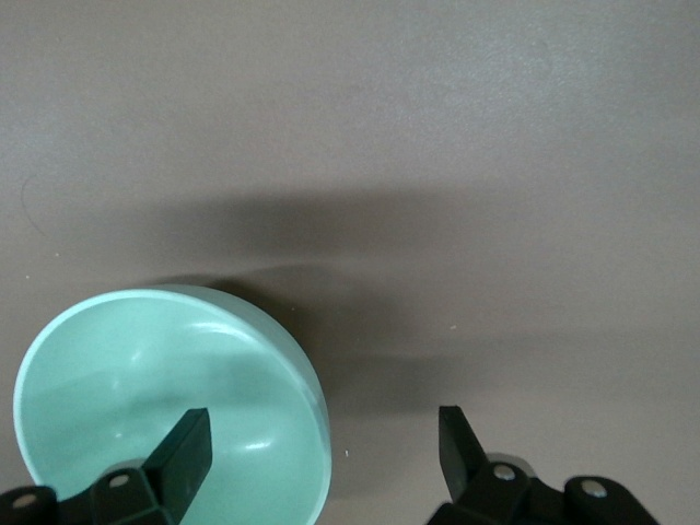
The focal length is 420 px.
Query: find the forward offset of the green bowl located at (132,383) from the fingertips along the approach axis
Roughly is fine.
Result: Something like 5 cm.
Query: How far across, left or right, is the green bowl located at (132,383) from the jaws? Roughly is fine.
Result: 10 cm to the left, roughly.
